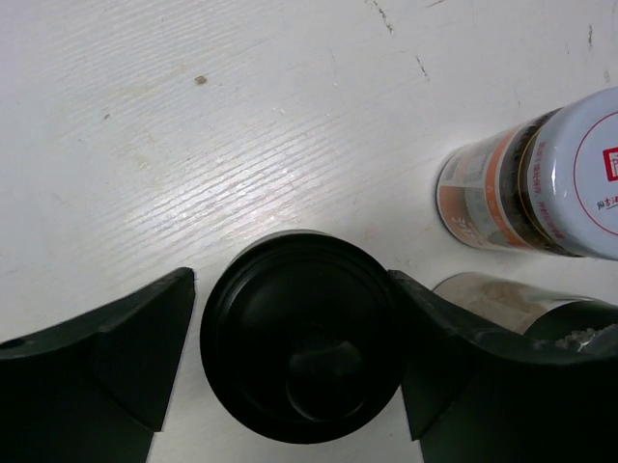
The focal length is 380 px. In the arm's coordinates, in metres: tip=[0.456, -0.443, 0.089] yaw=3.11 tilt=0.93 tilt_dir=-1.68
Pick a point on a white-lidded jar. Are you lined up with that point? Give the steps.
White-lidded jar: at (533, 187)
Spot straight below the gripper: (288, 277)
Error right in the image ≈ 0.087 m
Error up in the image ≈ 0.034 m
Image right, in the arm's axes = (cos(yaw), sin(yaw)) = (cos(3.11), sin(3.11)) = (-1.000, 0.032)
Image up, in the arm's axes = (-sin(yaw), cos(yaw)) = (-0.032, -1.000)
Move = error right · image right + error up · image up = 0.087 · (-1.000, 0.032) + 0.034 · (-0.032, -1.000) = (-0.088, -0.031) m
Target = tip + move = (0.456, -0.443) + (-0.088, -0.031) = (0.368, -0.474) m
Distance to move = √((-0.088)² + (-0.031)²) = 0.093 m
Lined up (within 0.02 m)? 0.093 ≥ 0.02, so no
